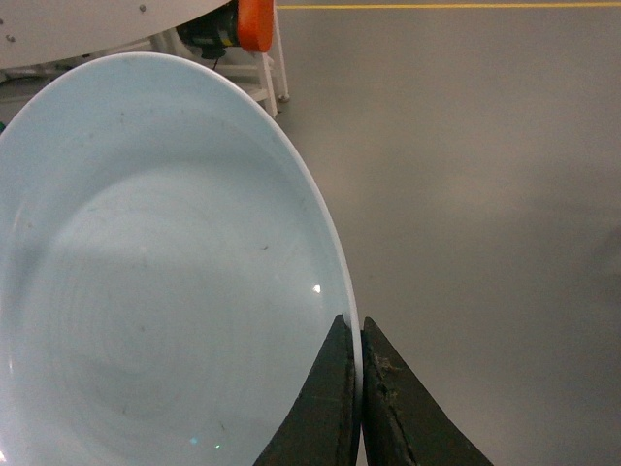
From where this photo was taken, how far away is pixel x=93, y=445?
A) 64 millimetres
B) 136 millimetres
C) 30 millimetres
B)
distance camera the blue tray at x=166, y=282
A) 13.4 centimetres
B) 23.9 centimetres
A)
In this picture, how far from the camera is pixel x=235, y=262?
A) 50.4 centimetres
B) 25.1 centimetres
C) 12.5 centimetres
C)
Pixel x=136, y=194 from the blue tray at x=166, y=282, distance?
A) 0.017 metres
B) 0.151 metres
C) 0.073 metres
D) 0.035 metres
D)
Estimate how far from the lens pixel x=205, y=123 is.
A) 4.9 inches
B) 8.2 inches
A)
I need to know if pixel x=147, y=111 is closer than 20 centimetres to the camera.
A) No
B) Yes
B)
